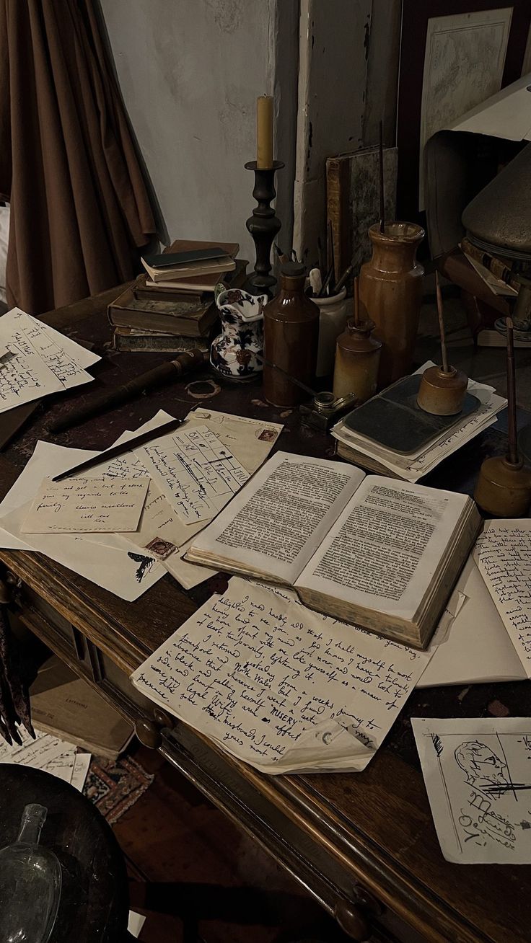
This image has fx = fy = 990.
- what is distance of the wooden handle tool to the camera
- ~125.2 cm.
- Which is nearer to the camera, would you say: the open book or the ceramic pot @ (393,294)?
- The open book.
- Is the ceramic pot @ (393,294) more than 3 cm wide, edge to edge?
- Yes.
